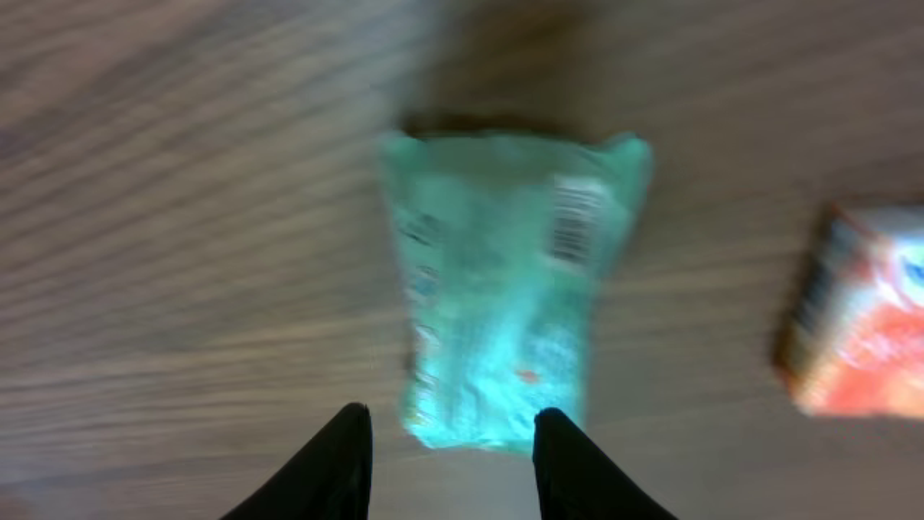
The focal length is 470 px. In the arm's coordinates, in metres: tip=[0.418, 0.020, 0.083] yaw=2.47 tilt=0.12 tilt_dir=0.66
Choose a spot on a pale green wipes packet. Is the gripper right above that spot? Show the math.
Pale green wipes packet: pixel (514, 202)
Going straight down, the gripper lands at: (464, 271)
Error right in the picture ≈ 0.015 m
Error up in the picture ≈ 0.020 m
Picture right, in the arm's axes = (cos(yaw), sin(yaw)) = (cos(2.47), sin(2.47)) = (-0.783, 0.622)
Picture up, in the arm's axes = (-sin(yaw), cos(yaw)) = (-0.622, -0.783)
Move = error right × picture right + error up × picture up = 0.015 × (-0.783, 0.622) + 0.020 × (-0.622, -0.783) = (-0.024, -0.006) m
New position = tip + move = (0.418, 0.020) + (-0.024, -0.006) = (0.394, 0.014) m
Length of the move = √((-0.024)² + (-0.006)²) = 0.025 m
Lined up (within 0.02 m)? 0.025 ≥ 0.02, so no
